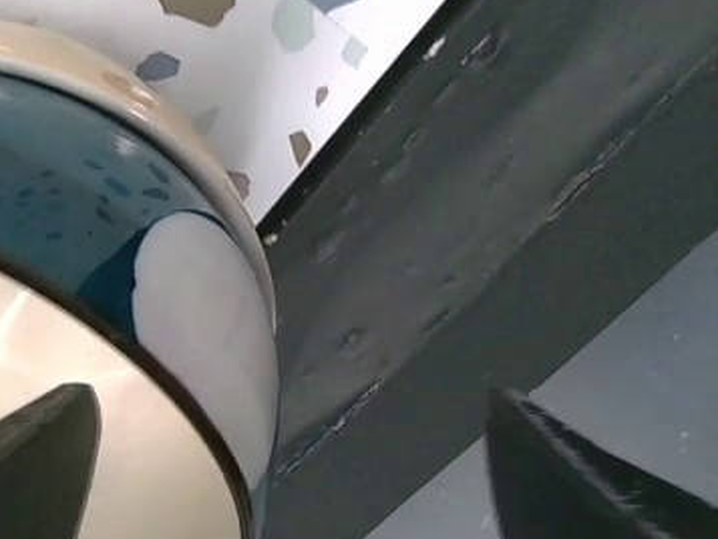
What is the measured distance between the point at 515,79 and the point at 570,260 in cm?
6.3

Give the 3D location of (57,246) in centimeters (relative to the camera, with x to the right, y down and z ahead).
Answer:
(-3.8, -0.3, 9.6)

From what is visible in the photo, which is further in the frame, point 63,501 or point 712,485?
point 712,485

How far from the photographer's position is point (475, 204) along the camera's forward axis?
0.726 feet

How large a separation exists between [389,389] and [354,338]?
0.082 feet

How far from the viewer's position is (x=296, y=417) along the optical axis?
0.836 ft

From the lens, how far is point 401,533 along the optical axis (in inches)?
11.90

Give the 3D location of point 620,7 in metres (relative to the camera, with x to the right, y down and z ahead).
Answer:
(0.065, -0.065, 0.197)

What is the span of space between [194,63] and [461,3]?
0.07 m

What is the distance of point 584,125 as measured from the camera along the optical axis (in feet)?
0.70

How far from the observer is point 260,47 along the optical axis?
18.8 cm

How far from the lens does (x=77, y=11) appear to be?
174 millimetres

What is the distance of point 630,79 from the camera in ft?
0.69

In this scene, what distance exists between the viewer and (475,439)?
0.28m

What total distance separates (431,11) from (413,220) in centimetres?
5.7

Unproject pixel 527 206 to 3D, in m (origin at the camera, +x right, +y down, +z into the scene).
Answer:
(0.048, -0.018, 0.225)

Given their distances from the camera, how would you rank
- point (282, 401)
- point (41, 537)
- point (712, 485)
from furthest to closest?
point (712, 485)
point (282, 401)
point (41, 537)

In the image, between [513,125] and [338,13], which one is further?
[513,125]

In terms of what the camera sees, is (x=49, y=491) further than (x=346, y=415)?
No

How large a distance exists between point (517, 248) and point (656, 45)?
0.217ft

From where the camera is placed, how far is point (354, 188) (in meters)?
0.21

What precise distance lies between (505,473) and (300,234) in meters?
0.11

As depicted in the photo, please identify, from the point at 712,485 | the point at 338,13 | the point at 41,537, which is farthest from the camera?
the point at 712,485
